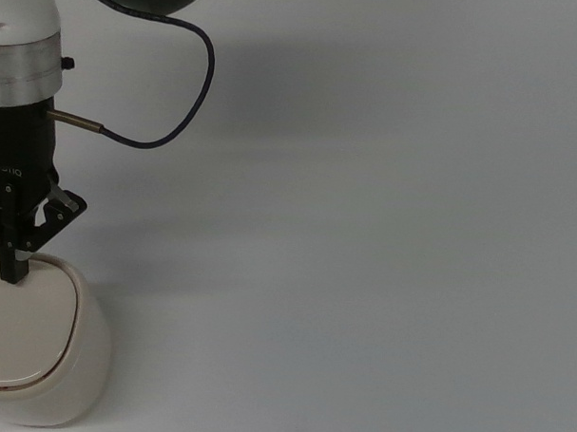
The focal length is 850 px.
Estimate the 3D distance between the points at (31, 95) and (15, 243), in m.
0.146
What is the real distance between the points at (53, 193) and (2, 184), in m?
0.042
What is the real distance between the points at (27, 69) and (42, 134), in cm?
6.1
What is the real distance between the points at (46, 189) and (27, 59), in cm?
11.3
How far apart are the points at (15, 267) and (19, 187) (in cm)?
8.7
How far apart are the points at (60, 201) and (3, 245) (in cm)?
8.0
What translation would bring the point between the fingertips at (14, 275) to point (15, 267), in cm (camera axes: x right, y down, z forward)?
0.7, -0.8, -1.6
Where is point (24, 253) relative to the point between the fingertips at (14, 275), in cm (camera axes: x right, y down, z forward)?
1.6, -2.0, -2.2
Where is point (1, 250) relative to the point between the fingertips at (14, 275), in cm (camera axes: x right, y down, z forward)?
-0.1, -2.3, -2.7
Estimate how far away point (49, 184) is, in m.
0.669
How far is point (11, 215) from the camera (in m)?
0.674
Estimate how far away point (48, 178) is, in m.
0.668
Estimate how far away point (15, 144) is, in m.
0.627
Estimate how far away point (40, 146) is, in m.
0.644
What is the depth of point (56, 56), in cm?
61.5
